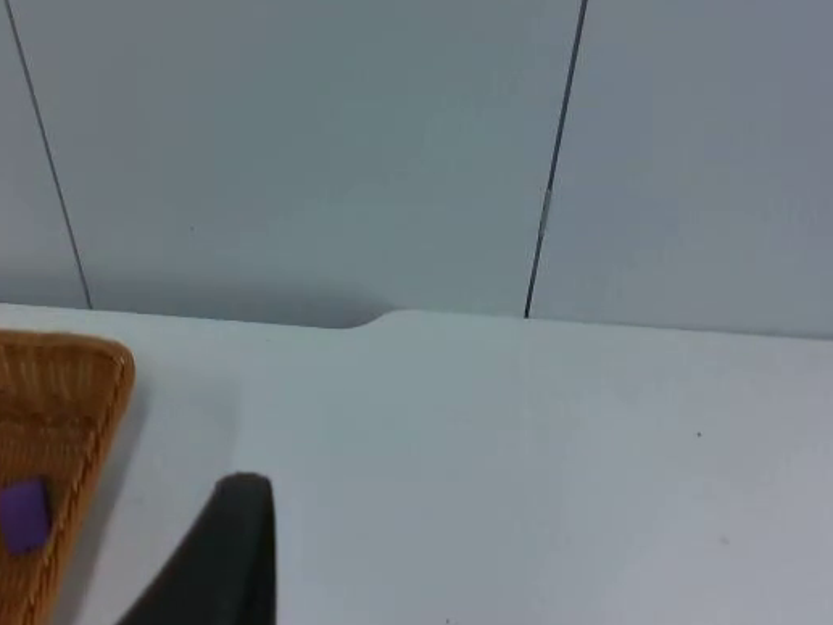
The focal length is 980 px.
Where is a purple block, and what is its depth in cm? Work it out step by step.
Location: (21, 500)
Opposite edges: (19, 483), (28, 549)
Apparent span = √((28 - 19)² + (549 - 483)²) = 67 px
Physical span ≈ 4.9 cm
Distance = focal length × physical span / apparent span = 980 × 4.9 / 67 = 71.7 cm
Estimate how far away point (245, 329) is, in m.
0.848
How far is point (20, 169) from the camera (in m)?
0.804
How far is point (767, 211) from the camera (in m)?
0.724
